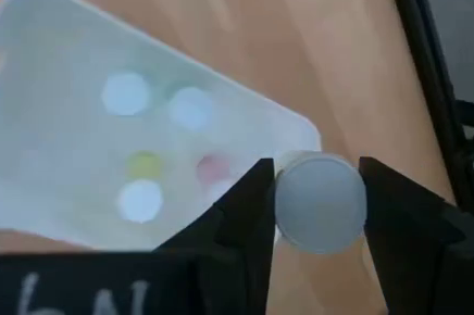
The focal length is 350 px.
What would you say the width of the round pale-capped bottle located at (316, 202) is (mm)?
24

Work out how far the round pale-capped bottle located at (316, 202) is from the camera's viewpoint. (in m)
0.091

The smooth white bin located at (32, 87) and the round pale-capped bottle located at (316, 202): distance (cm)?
23.8

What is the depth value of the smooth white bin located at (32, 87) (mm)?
240

